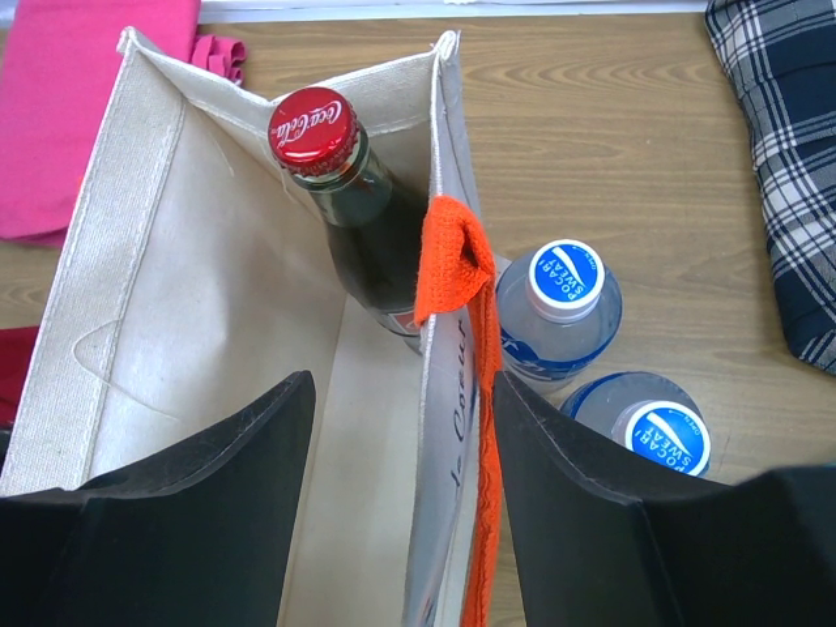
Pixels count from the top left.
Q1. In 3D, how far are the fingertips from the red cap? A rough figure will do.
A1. about 8 cm

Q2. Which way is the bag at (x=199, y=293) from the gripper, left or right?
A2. left

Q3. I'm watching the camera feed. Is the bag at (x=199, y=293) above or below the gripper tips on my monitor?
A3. above

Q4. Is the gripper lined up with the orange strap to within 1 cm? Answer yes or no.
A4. no

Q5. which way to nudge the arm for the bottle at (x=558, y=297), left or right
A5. right

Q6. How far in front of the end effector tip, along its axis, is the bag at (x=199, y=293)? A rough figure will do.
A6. about 8 cm

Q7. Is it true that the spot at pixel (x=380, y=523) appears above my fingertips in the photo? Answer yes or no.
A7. no

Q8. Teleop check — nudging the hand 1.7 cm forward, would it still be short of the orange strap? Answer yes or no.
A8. yes

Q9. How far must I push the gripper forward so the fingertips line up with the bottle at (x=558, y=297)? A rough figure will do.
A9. about 5 cm

